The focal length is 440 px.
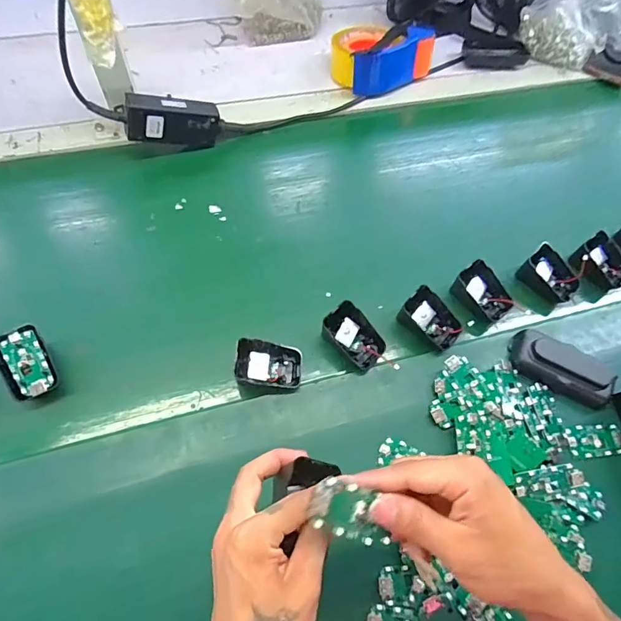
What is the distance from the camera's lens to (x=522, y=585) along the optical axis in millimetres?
248

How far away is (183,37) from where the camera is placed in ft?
2.465

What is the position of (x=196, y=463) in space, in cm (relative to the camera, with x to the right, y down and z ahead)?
(-10.6, 14.3, 41.0)

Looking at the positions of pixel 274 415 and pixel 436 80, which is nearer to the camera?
pixel 274 415

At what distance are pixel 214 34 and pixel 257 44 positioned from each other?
0.254ft

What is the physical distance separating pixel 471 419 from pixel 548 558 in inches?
6.91

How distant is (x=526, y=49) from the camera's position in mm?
776

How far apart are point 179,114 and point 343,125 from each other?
10.85 inches

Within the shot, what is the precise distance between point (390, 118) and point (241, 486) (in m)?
0.681

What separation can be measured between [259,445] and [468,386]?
21.8cm

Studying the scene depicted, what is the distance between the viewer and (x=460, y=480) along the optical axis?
0.870 feet

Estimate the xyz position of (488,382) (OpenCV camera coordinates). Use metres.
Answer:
(0.181, 0.073, 0.444)

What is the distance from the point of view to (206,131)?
0.600 meters

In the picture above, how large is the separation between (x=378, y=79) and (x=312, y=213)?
269 millimetres

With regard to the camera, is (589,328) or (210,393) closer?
(210,393)

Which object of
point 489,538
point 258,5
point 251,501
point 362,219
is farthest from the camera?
point 258,5

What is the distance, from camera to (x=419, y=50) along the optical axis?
26.36 inches

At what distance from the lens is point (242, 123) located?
631 mm

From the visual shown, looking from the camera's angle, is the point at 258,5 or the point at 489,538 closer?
the point at 489,538

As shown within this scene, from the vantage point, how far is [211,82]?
71.3cm

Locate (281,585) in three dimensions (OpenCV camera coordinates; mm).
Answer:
(-17, 161, 254)

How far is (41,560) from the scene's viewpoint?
0.365 m

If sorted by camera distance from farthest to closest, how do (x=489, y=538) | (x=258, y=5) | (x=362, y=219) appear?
(x=258, y=5) → (x=362, y=219) → (x=489, y=538)
